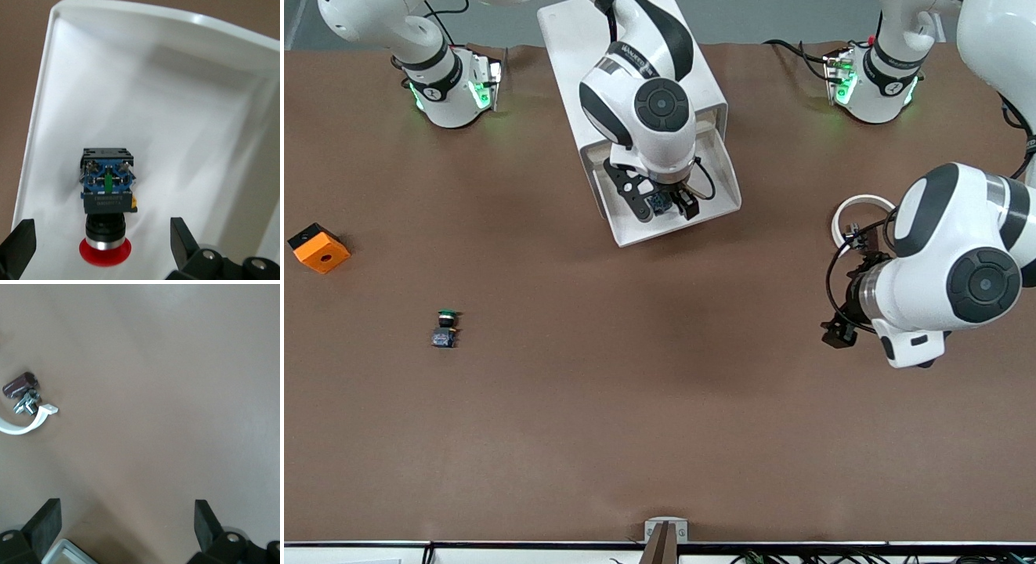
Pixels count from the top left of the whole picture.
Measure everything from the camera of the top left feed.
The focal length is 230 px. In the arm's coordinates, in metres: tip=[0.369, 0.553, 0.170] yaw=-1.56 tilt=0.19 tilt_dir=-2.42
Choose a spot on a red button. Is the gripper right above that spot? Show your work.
Red button: at (105, 233)
Going straight down, the gripper lands at: (102, 222)
Offset right in the image ≈ 0.002 m
Offset up in the image ≈ -0.007 m
Image right, in the arm's axes = (cos(yaw), sin(yaw)) = (cos(-1.56), sin(-1.56)) = (0.011, -1.000)
Image up, in the arm's axes = (-sin(yaw), cos(yaw)) = (1.000, 0.011)
Move = offset right × image right + offset up × image up = 0.002 × (0.011, -1.000) + (-0.007) × (1.000, 0.011) = (-0.007, -0.002) m
Goal = tip + move = (0.369, 0.553) + (-0.007, -0.002) = (0.362, 0.551) m
Distance to move = √((-0.007)² + (-0.002)²) = 0.007 m
Lined up (within 0.02 m)? 0.007 < 0.02, so yes
